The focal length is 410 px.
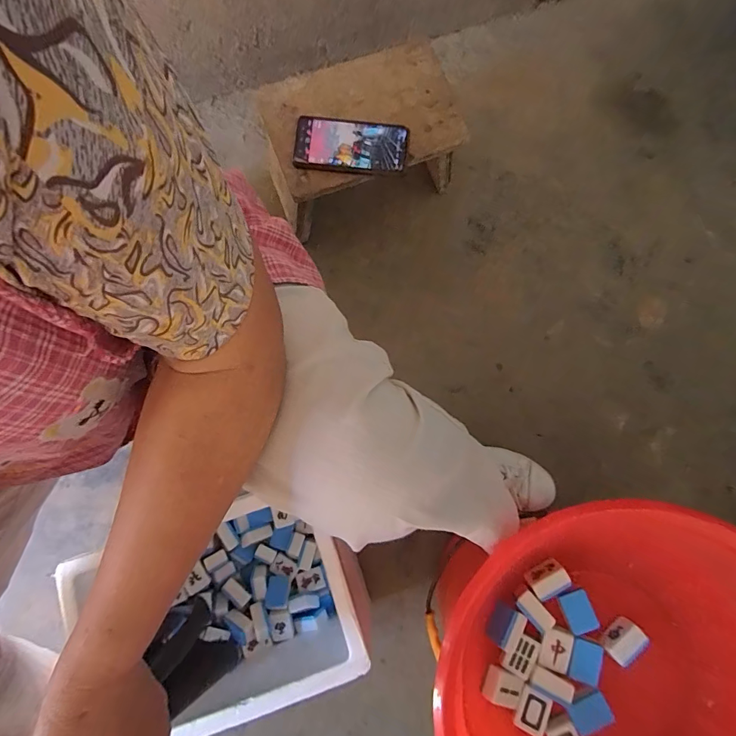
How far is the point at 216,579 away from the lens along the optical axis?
0.570 meters

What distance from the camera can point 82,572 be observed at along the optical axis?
1.584ft

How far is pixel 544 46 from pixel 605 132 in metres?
0.219

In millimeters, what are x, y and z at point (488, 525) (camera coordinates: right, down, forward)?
(106, 139, 359)

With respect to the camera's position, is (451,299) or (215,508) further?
(451,299)

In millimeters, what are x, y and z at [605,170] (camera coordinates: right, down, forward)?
(474, -393, 811)

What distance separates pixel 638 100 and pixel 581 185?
0.784 feet

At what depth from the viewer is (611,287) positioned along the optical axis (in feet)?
2.495

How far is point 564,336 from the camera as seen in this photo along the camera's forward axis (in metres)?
0.744

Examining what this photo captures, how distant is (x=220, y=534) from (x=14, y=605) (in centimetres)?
38.7

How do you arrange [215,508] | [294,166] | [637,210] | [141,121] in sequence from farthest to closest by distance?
[637,210] > [294,166] > [215,508] > [141,121]

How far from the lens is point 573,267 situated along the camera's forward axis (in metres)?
0.769

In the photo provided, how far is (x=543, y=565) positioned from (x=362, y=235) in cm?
59.2

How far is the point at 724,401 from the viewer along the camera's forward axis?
0.718 m

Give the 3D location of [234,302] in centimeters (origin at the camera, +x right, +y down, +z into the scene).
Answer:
(-7.0, -3.5, 21.4)

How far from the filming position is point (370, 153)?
58.7 cm

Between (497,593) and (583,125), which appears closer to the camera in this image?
(497,593)

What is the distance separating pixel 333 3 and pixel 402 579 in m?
0.993

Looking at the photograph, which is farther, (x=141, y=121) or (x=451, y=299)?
(x=451, y=299)

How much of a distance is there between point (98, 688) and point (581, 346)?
775mm

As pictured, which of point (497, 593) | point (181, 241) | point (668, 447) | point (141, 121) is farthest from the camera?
point (668, 447)

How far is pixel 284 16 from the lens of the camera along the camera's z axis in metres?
0.707

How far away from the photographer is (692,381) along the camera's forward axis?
730mm
